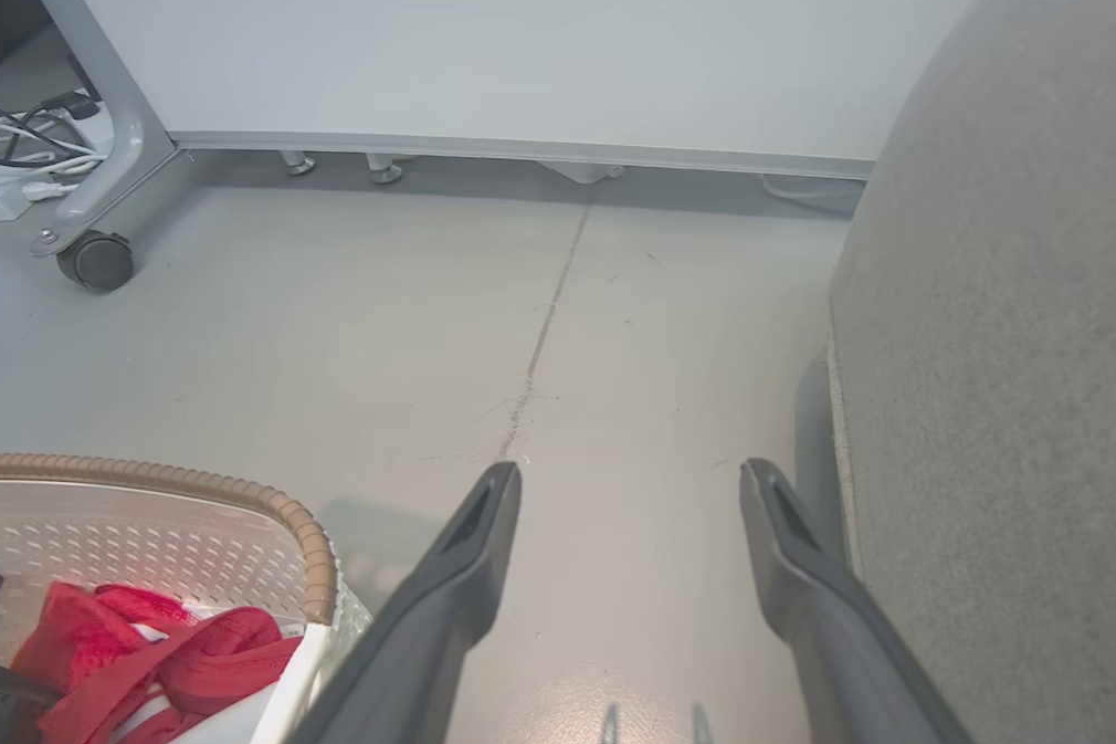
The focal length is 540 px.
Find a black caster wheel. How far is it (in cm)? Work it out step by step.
Pixel: (96, 260)
Endpoints: (75, 281), (126, 239)
Apparent size = √((126 − 75)² + (281 − 239)²) = 66 px
Physical size ≈ 6.1 cm
Depth = focal length × physical size ÷ apparent size = 540 × 6.1 ÷ 66 = 49.9 cm
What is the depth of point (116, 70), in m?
0.52
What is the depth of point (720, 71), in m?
0.49
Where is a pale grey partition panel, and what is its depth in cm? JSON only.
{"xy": [524, 64], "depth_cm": 49.6}
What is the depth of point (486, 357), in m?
0.47
